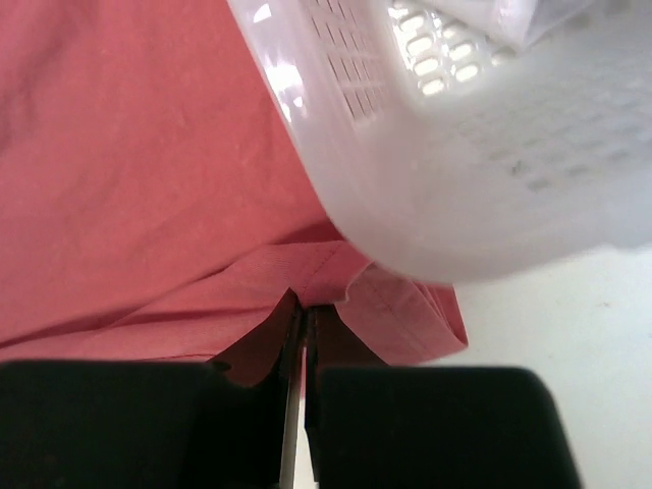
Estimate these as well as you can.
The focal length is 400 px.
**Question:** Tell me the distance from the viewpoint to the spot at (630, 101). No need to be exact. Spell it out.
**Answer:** One hundred twenty-five millimetres.

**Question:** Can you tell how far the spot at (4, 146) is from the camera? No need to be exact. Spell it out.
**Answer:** Two hundred three millimetres.

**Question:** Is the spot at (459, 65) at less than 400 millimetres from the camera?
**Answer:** Yes.

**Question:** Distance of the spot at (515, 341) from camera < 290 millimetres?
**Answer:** Yes.

